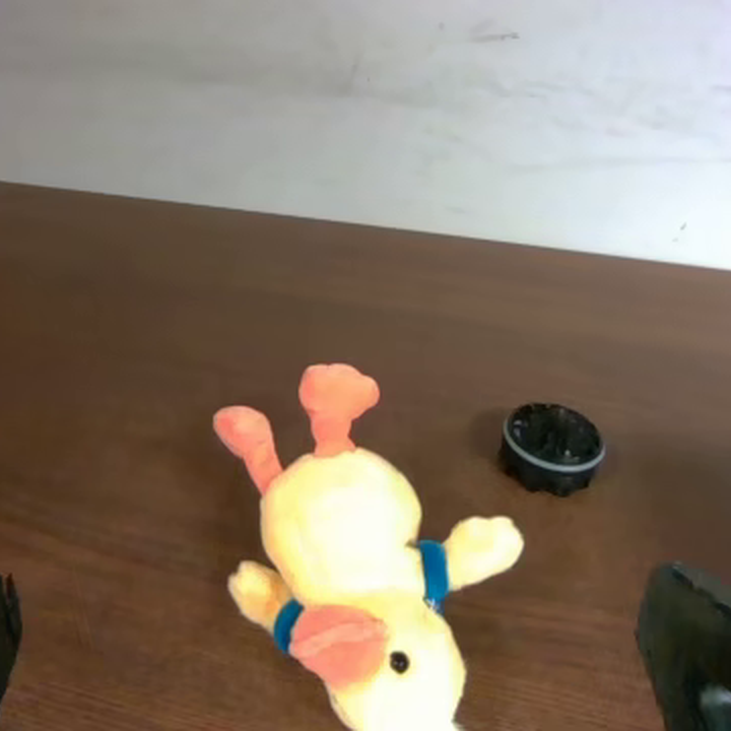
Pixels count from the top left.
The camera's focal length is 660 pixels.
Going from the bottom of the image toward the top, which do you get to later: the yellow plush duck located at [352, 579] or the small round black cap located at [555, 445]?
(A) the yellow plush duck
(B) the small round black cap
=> (B)
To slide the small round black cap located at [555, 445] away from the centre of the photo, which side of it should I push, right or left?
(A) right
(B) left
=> (B)
